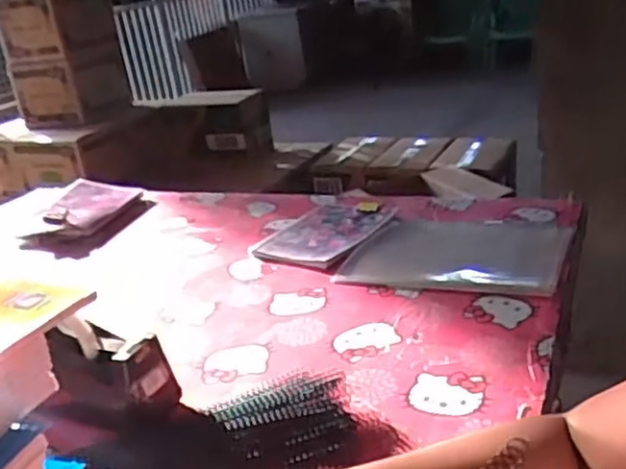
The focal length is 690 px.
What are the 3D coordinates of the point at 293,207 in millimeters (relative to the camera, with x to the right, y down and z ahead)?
(-37, -53, 1324)

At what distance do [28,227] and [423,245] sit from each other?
2.519 ft

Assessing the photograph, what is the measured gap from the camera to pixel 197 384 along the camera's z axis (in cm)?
80.5

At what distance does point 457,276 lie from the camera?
944mm

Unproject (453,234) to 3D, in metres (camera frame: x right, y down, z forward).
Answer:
(0.224, 0.001, 1.095)

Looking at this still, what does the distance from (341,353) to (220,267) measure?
0.345 meters

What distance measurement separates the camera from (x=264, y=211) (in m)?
1.323

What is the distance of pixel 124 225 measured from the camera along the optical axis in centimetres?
138.0

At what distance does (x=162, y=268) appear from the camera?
3.693 ft

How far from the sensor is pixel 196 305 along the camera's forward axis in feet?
3.211

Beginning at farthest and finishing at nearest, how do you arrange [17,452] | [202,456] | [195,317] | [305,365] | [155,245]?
1. [155,245]
2. [195,317]
3. [305,365]
4. [202,456]
5. [17,452]

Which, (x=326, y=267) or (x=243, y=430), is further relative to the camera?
(x=326, y=267)

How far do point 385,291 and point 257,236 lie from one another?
35.0cm

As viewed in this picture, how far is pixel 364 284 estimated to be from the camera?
0.978 metres

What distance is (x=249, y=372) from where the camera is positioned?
81.5 centimetres

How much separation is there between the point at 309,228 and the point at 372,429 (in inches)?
21.73

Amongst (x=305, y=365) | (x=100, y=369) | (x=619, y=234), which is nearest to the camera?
(x=100, y=369)

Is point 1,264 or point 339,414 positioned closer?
point 339,414

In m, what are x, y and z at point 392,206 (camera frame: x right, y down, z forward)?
(0.142, -0.050, 1.225)

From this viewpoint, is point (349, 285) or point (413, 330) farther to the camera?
point (349, 285)

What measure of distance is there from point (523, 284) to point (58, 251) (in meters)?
0.820

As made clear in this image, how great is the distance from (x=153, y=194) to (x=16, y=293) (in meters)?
0.392

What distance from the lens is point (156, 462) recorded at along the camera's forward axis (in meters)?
0.637
